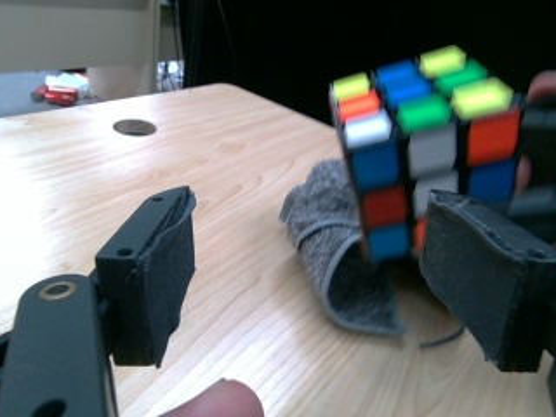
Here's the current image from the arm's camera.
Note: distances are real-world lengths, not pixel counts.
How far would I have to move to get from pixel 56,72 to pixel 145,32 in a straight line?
29.3 inches
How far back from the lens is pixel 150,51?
68.1 inches
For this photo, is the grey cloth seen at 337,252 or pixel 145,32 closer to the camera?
The grey cloth seen at 337,252
